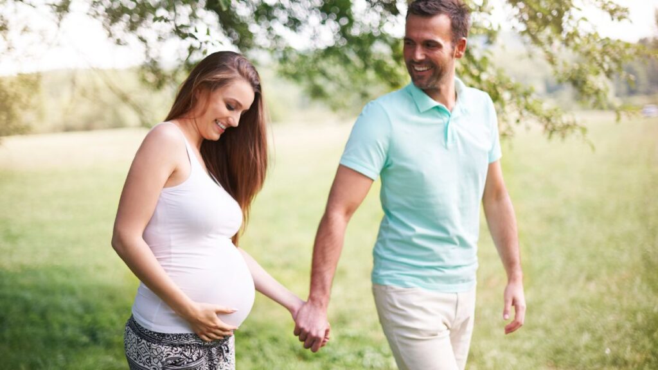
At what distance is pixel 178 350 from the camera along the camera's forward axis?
6.64 ft

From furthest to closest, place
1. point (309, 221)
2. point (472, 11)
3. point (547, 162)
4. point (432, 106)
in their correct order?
point (547, 162), point (309, 221), point (472, 11), point (432, 106)

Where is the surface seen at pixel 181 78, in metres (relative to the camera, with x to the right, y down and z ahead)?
(-1.46, -1.05, 5.92)

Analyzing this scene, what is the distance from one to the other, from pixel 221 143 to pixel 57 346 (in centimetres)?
360

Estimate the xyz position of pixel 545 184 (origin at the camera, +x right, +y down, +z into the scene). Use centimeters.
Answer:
(583, -1, 1617)

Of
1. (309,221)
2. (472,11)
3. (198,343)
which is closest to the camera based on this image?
(198,343)

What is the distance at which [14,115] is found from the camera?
18.2ft

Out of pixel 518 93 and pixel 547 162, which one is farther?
pixel 547 162

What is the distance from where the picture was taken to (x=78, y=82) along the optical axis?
628 centimetres

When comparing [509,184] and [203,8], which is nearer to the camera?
[203,8]

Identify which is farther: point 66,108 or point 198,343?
point 66,108

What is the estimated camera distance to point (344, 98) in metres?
7.52

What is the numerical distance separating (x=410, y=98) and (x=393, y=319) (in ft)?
3.01

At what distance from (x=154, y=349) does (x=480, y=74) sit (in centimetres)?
296

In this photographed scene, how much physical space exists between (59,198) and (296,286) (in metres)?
11.4

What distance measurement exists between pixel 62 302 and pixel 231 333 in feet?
17.3

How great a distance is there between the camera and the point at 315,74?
6801 millimetres

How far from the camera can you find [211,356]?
2139 millimetres

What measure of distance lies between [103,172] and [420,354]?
2066 centimetres

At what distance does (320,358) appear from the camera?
5.32 metres

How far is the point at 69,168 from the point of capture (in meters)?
21.7

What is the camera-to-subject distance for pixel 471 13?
3334 mm

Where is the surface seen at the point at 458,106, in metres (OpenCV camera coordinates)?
(0.56, -0.34, 2.61)
